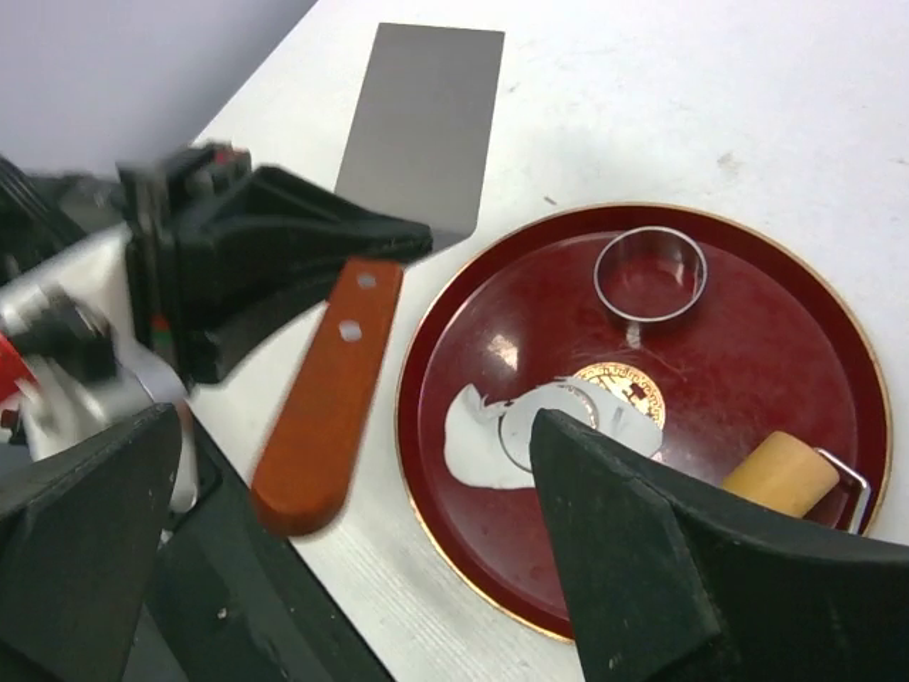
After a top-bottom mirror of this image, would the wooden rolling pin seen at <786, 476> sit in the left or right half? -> right
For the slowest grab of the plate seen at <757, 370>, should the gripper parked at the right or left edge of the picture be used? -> left
